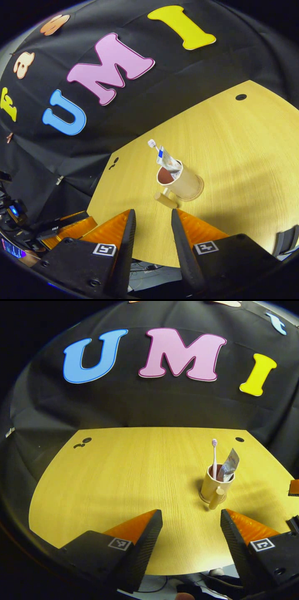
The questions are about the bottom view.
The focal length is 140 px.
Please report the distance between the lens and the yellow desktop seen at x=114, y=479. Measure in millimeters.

The depth is 446 millimeters.

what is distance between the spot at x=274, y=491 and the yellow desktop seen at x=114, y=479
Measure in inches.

23.1 inches

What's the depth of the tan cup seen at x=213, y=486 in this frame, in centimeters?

That's 29.8 centimeters.

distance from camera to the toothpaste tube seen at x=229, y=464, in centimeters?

I'd estimate 28.7 centimeters.

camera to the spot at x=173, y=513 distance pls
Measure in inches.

I'd say 12.8 inches.

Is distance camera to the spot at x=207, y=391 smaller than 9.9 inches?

no

